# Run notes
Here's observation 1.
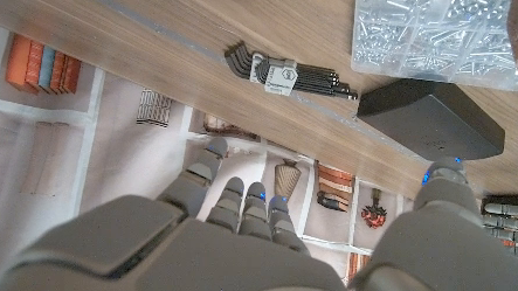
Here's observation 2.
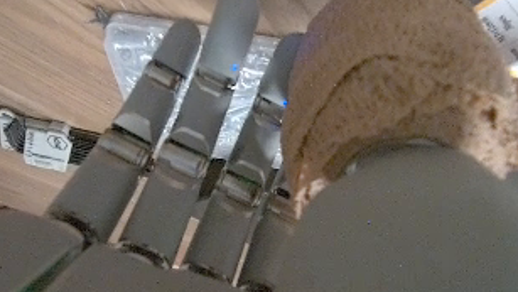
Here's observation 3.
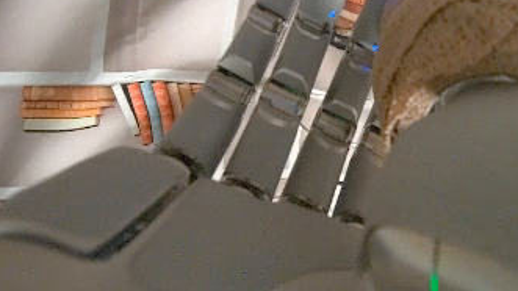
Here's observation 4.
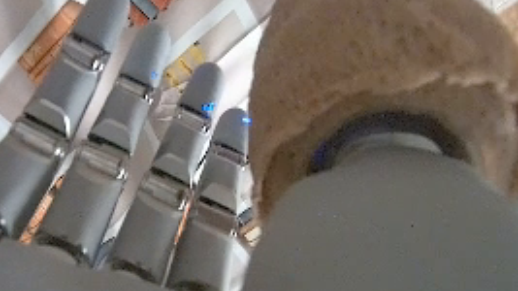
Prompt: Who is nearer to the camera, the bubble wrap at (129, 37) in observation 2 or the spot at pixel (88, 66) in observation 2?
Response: The bubble wrap at (129, 37) in observation 2

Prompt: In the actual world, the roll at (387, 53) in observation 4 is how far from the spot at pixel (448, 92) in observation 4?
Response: 0.5 inches

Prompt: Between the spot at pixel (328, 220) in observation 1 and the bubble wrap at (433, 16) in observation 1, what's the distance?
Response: 22.7 inches

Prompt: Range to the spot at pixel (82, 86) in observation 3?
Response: 23.0 inches

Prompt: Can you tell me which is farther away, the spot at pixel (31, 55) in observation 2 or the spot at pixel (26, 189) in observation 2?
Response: The spot at pixel (26, 189) in observation 2

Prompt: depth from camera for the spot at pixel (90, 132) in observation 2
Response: 12.3 inches

